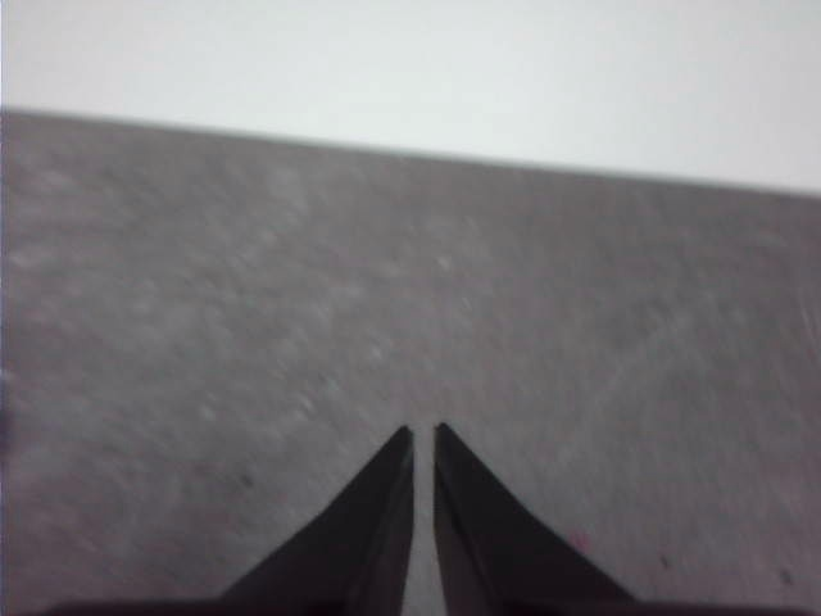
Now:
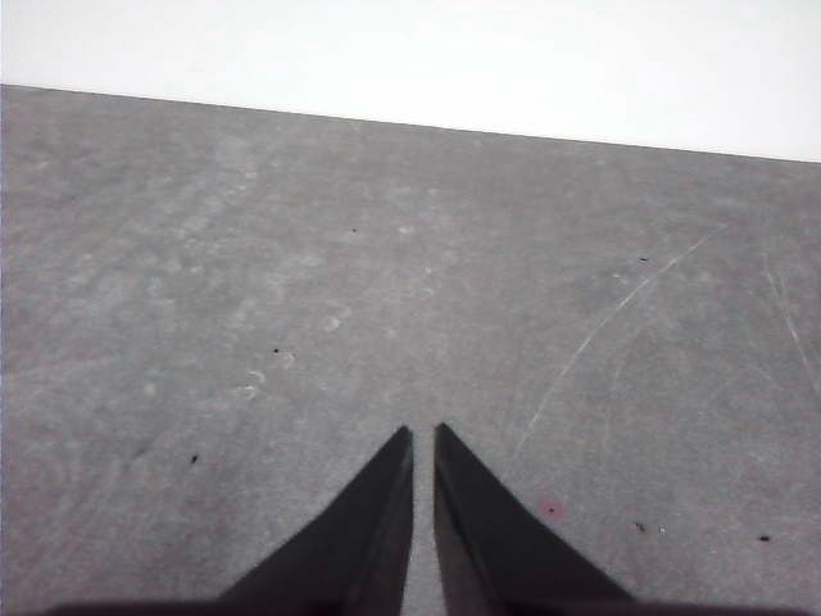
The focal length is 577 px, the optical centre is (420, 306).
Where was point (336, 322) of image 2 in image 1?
[379, 353]
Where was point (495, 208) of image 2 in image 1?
[532, 241]
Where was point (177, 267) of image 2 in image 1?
[233, 296]
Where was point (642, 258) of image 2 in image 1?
[675, 293]
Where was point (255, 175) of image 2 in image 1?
[306, 206]
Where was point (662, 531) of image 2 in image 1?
[685, 567]
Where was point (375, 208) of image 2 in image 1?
[416, 240]
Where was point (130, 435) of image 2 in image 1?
[191, 456]
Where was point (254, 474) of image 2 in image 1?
[301, 496]
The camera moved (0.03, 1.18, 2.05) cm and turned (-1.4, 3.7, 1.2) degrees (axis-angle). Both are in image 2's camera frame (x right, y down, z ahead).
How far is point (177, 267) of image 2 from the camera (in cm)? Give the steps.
In image 1: (233, 296)
Lens distortion: small
With the camera's turn undone = (233, 296) rotated by (1.4, -3.7, -1.2) degrees = (190, 286)
Parallax in y = 286 − 267 = 19 px
Pixels from centre = 286 − 306 = -20 px
Depth = (focal length × move down − pixels from centre × move ahead) / parallax = (577 × 1.18 − (-20) × 2.05) / 19 = (680.86 − (-41)) / 19 = 721.86 / 19 = 38.0 cm
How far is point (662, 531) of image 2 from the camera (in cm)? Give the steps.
In image 1: (685, 567)
Lens distortion: small
With the camera's turn undone = (685, 567) rotated by (1.4, -3.7, -1.2) degrees = (644, 538)
Parallax in x = 644 − 662 = -18 px
Pixels from centre = 644 − 420 = 224 px
Depth = (focal length × move right − pixels from centre × move ahead) / parallax = (577 × 0.03 − 224 × 2.05) / (-18) = (17.31 − 459.2) / (-18) = -441.89 / (-18) = 24.5 cm
